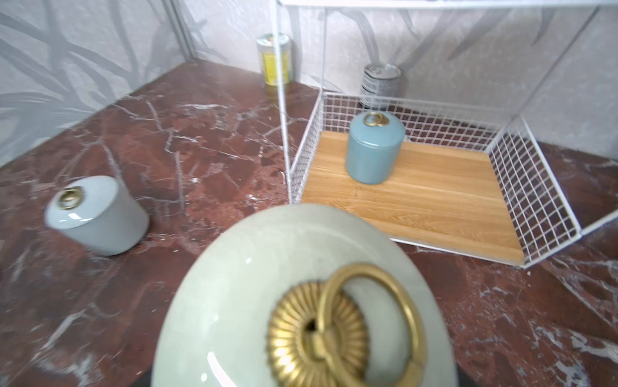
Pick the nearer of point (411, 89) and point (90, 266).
The nearer one is point (90, 266).
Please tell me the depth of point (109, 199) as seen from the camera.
Estimated at 10.3 in.
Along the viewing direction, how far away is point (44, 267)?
Somewhere near 11.7 in.
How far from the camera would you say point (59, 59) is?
18.9 in.
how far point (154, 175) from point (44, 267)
Approximately 7.1 in.
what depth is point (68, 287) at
11.0 in, roughly.
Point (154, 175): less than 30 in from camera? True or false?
true
